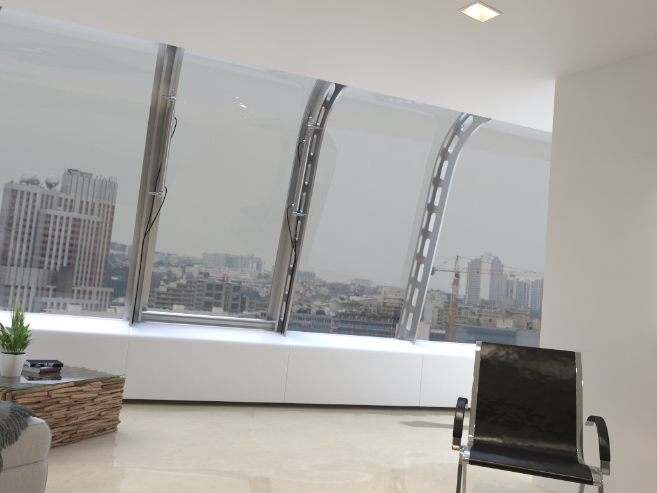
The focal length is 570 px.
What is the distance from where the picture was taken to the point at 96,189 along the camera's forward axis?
536cm

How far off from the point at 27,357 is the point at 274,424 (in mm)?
2225

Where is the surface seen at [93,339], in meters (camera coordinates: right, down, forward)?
(-2.12, 0.84, 5.13)

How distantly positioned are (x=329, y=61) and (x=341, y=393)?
11.0 ft

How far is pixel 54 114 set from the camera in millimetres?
5112

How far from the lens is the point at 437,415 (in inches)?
241

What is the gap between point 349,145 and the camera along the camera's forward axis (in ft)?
19.7

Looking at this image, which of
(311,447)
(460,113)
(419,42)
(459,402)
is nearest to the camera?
(459,402)

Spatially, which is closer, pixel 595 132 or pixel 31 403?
pixel 31 403

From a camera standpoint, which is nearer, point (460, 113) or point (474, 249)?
point (460, 113)

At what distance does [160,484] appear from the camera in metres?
3.25

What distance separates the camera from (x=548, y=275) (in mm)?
4052

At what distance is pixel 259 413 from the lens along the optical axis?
538cm

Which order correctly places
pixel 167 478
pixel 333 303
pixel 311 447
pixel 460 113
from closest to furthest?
pixel 167 478 < pixel 311 447 < pixel 460 113 < pixel 333 303

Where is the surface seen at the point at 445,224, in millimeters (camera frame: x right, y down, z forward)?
(1358, -257, 6599)

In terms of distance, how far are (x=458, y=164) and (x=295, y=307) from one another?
2445 millimetres

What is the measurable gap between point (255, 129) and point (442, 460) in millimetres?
3486

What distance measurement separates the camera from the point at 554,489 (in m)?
3.80

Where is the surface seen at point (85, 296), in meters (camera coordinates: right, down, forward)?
(-2.38, 0.49, 5.55)

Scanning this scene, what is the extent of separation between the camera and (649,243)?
3.48m

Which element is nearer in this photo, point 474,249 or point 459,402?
point 459,402

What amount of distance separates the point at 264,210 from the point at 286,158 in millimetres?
584

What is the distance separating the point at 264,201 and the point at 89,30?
7.22 ft
